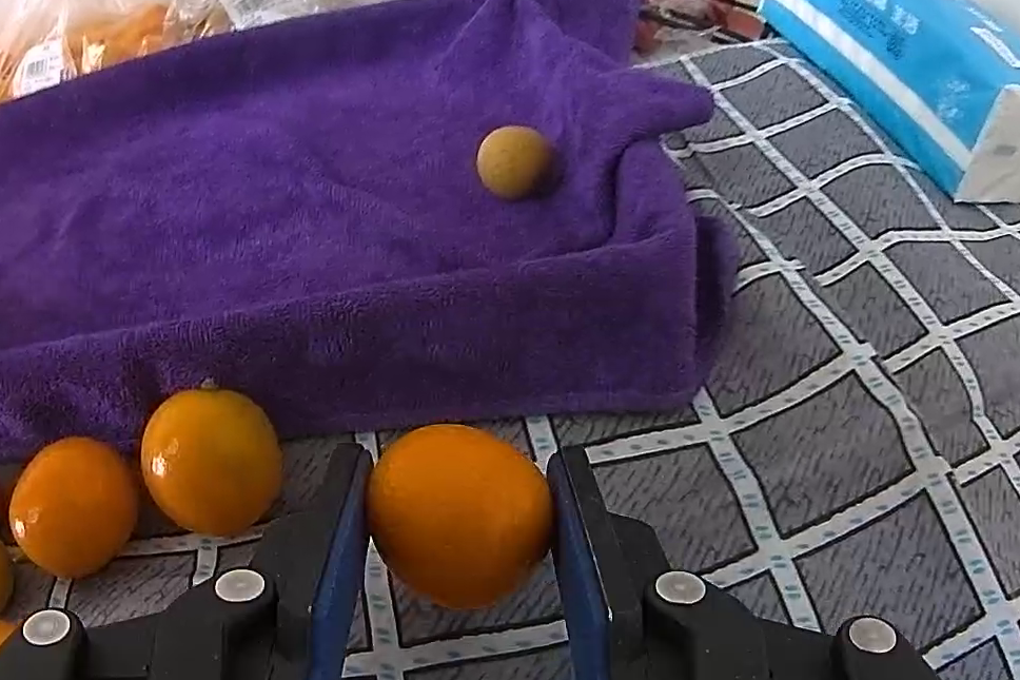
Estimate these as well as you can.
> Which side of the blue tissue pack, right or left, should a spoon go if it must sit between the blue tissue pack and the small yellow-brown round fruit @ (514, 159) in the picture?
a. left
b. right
a.
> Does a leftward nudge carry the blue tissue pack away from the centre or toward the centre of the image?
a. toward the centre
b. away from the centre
a.
